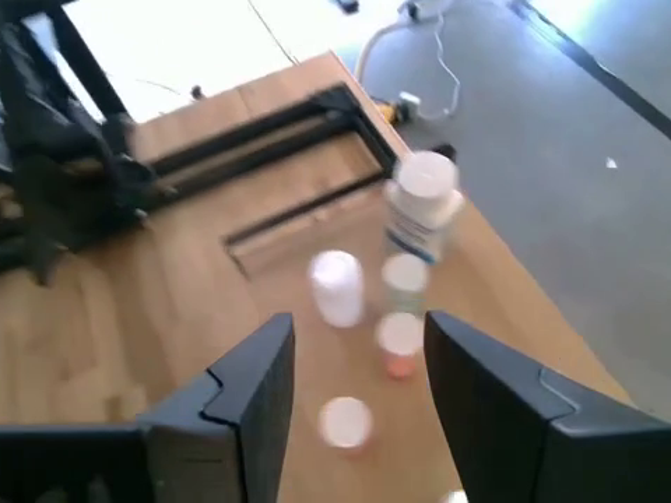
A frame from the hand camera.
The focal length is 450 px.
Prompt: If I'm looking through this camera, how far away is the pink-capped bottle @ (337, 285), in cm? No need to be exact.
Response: 29 centimetres

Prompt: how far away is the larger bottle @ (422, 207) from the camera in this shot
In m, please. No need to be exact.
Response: 0.30 metres

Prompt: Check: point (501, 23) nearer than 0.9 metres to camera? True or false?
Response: False

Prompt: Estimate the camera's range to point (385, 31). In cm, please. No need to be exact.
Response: 217 centimetres

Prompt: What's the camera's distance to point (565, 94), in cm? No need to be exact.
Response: 185 centimetres

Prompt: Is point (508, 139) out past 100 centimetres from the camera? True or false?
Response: True

